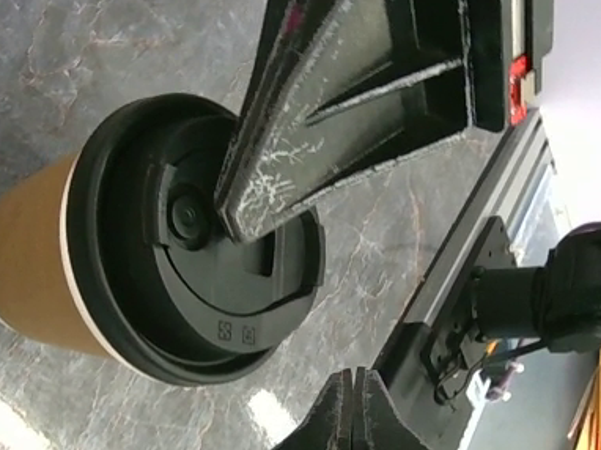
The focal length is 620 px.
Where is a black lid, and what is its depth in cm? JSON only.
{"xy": [195, 306], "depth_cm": 16.6}
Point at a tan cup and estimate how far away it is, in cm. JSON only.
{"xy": [21, 269], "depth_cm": 18.3}
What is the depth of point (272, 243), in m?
0.196
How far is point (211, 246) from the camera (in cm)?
17.3
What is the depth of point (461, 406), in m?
0.532
